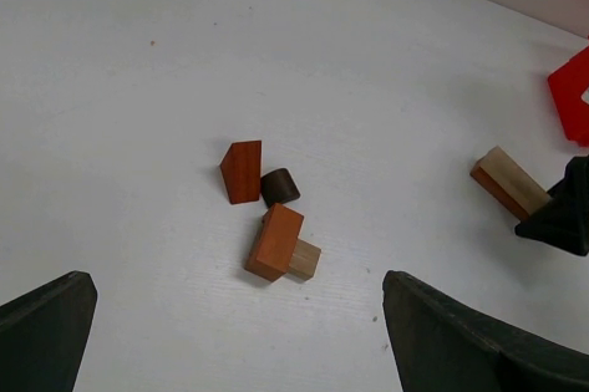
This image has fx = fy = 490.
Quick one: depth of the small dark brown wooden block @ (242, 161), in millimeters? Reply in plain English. The small dark brown wooden block @ (242, 161) lies at roughly 426 millimeters from the camera.
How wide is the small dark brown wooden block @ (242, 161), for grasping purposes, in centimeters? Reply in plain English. The width across the small dark brown wooden block @ (242, 161) works out to 3.3 centimeters.
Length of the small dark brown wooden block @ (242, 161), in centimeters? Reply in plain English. A ruler laid along the small dark brown wooden block @ (242, 161) would read about 5.4 centimeters.
